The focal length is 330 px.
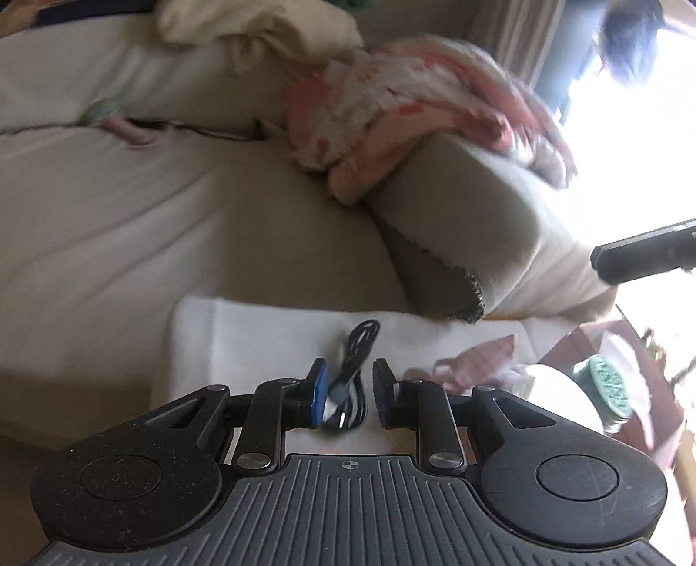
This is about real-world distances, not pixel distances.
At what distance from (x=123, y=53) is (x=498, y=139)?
0.769 metres

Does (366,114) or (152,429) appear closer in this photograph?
(152,429)

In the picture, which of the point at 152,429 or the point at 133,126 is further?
the point at 133,126

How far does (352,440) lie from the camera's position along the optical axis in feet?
0.588

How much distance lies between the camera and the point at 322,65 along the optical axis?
56.3cm

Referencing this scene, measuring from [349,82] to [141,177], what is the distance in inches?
14.35

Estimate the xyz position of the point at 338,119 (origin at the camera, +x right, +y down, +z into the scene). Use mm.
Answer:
(-17, -279, 487)

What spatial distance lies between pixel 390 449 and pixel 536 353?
0.714ft

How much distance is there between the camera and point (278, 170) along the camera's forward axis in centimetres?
55.3

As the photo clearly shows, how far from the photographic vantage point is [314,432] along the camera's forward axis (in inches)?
6.92

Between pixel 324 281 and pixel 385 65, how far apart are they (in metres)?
0.360

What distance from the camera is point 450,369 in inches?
8.10

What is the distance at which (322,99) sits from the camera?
52.2 centimetres

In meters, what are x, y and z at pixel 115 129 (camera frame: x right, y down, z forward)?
(-0.477, -0.323, 0.477)

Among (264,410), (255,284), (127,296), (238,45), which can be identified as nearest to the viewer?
(264,410)

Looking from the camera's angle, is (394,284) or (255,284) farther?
(394,284)

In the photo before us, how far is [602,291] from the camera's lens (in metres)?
0.349

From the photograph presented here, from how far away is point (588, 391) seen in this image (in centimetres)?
18.2

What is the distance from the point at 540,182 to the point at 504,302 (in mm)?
186

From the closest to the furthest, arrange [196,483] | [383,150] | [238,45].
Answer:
[196,483], [383,150], [238,45]

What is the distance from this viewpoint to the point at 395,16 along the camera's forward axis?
703 millimetres

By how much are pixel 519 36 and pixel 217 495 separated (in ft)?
2.909

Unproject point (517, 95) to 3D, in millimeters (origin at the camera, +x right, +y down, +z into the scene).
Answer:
(267, -304, 395)
